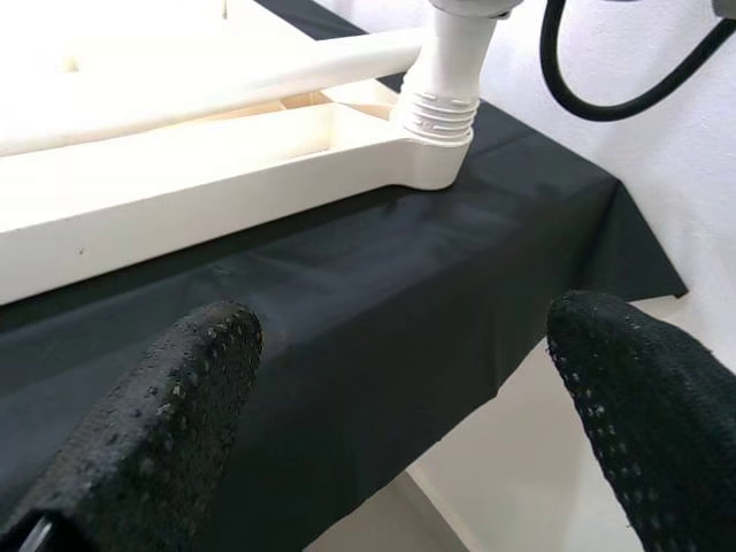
Which sits further from the lens, point x=85, y=376 or point x=242, y=351? Use a full sentence. -> Between point x=85, y=376 and point x=242, y=351, the one that lies farther from the camera is point x=85, y=376.
Which sits further from the lens, point x=62, y=312 or point x=106, y=409? Use a full sentence. -> Between point x=62, y=312 and point x=106, y=409, the one that lies farther from the camera is point x=62, y=312.
Which sits further from the lens, point x=505, y=242 or point x=322, y=247? Use a full sentence. -> Between point x=505, y=242 and point x=322, y=247, the one that lies farther from the camera is point x=505, y=242.
Point x=506, y=254 — depth? Report lengths in inches. Use a full sentence. -> The camera depth at point x=506, y=254 is 13.2 inches.
Distance, point x=242, y=351 to point x=322, y=247? Report lengths in inches. Use a full sentence. -> The distance from point x=242, y=351 to point x=322, y=247 is 8.0 inches.
Estimate the real-world distance between point x=62, y=312 and point x=85, y=376. Report lengths in inches. Use a full sentence. -> The real-world distance between point x=62, y=312 and point x=85, y=376 is approximately 1.6 inches.
